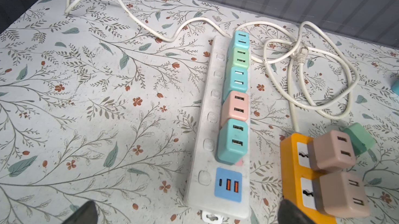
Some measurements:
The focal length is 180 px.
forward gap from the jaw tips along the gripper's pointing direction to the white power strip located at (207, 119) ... 171 millimetres
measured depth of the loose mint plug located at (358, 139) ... 293 millimetres
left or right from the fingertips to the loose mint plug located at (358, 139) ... right
